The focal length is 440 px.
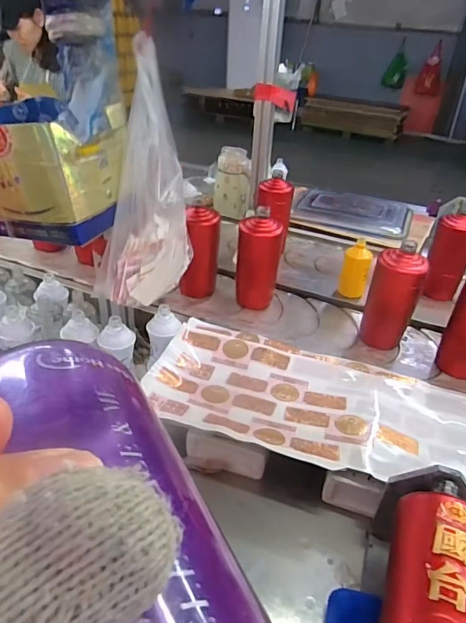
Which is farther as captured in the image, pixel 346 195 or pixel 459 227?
pixel 346 195

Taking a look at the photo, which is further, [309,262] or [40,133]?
[309,262]

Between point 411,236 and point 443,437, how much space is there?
28.28 inches

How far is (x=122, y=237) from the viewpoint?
0.592m

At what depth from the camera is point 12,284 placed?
2.576 feet

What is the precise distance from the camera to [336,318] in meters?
0.876

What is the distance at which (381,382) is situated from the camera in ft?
2.153

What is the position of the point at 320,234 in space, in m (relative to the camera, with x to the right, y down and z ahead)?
(0.237, -0.208, 1.205)

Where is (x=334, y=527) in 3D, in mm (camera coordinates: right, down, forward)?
(123, 260, 530)

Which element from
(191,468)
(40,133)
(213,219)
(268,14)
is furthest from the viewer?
(268,14)

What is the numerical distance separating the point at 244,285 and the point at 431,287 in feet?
1.375

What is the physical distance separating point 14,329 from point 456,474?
617 mm

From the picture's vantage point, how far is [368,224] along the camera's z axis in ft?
3.924

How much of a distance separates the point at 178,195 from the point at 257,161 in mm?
677

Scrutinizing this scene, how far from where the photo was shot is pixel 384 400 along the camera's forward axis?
0.632 metres

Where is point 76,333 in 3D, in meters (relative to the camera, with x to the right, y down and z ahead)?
(-0.236, 0.033, 0.670)

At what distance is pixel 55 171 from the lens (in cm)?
48.3

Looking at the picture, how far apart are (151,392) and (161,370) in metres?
0.047

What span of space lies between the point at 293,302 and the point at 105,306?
374 millimetres

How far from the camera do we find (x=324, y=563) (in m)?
0.488

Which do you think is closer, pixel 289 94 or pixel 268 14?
pixel 268 14

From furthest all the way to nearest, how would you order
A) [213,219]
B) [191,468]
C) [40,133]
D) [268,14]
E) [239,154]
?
[239,154] > [268,14] > [213,219] > [191,468] > [40,133]

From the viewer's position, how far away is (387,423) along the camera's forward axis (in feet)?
2.023
